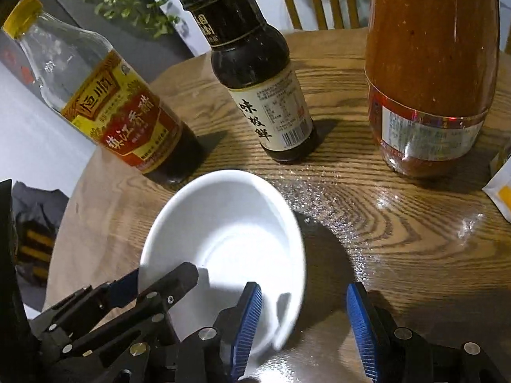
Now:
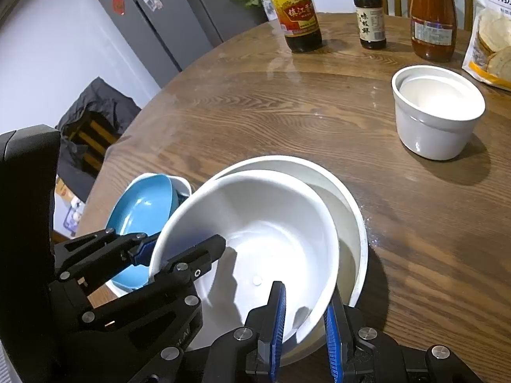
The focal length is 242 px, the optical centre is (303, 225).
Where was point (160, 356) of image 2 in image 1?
on the gripper
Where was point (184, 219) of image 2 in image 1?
moved
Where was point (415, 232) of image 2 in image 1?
out of view
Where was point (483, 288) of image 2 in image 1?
out of view
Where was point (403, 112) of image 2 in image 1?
out of view
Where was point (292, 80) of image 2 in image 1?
hidden
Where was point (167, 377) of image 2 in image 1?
on the gripper
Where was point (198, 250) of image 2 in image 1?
moved
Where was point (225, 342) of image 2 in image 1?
on the gripper
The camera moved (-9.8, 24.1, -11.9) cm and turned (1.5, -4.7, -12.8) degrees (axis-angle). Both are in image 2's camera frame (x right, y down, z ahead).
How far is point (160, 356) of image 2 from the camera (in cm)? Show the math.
Match in image 1: it moves with the camera, so can't triangulate
Depth ≈ 6.2 cm
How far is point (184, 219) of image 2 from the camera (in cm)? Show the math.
Match in image 1: it moved, so can't triangulate
Depth ≈ 14.5 cm
